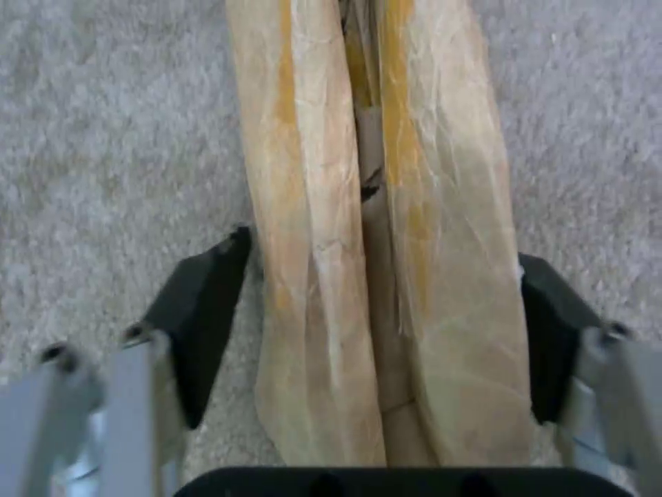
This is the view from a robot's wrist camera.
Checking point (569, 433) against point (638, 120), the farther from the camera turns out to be point (638, 120).
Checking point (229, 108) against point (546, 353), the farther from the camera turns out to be point (229, 108).
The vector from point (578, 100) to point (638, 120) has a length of 2.3 cm.
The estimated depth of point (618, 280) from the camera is 12.9 cm.
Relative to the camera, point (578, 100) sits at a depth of 13.0 cm.
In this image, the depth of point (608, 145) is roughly 12.9 cm.
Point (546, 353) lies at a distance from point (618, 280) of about 6.9 cm.
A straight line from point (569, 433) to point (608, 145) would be 9.4 cm long.
